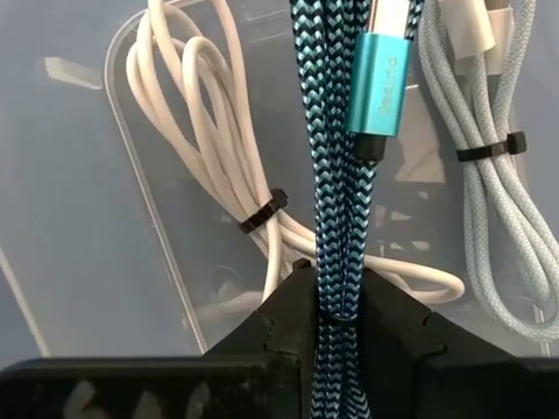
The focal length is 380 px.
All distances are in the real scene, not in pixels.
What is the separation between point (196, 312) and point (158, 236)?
3.3cm

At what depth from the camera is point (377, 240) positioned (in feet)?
0.46

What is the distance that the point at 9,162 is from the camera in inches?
5.59

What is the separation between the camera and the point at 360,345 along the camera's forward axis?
89 mm

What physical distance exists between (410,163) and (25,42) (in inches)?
5.68

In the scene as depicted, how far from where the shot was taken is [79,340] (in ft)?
0.49

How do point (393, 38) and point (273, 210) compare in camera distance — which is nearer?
point (393, 38)

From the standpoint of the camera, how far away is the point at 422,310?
0.07 meters

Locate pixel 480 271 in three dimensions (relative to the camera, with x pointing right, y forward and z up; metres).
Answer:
(0.070, 0.127, -0.022)

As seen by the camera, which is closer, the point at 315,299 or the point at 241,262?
the point at 315,299

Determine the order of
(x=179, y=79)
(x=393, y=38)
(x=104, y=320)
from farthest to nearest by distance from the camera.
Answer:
(x=104, y=320) → (x=179, y=79) → (x=393, y=38)

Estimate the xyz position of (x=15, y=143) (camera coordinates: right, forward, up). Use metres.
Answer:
(-0.096, 0.141, 0.024)

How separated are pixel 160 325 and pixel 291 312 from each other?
0.10m

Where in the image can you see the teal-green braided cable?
(333, 175)

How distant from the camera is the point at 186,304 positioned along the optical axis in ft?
0.48

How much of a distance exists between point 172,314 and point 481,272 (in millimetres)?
116

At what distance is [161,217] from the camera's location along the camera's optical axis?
142 mm

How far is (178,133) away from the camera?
4.38 inches
